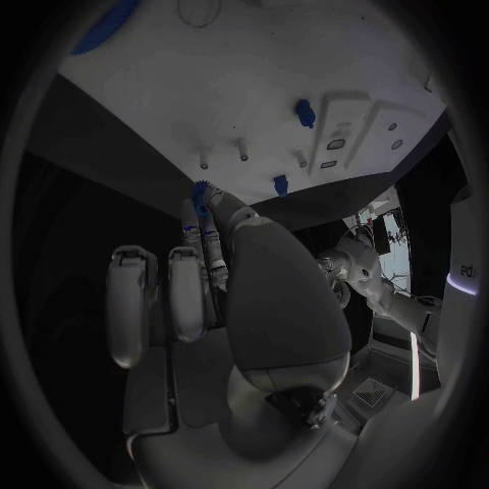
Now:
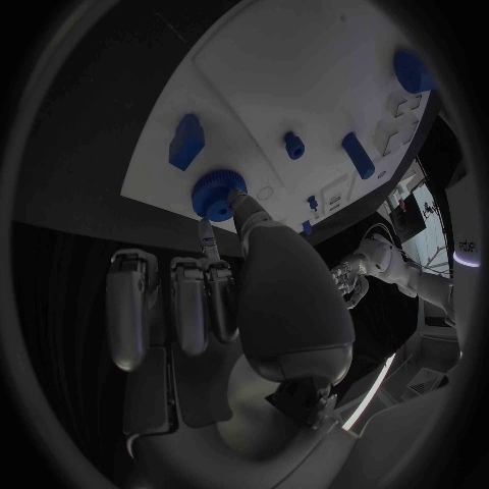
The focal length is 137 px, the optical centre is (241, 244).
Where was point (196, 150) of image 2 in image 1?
moved
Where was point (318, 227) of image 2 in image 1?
[292, 203]
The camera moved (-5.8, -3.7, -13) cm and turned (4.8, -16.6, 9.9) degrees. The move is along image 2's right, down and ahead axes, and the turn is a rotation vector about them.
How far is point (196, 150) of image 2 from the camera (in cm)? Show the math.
Match in image 1: it moved, so can't triangulate
Depth by eye ≈ 6.9 cm
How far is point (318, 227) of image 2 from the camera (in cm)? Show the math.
Match in image 1: (292, 203)
Lens distortion: too large to triangulate
Depth by eye ≈ 39.4 cm
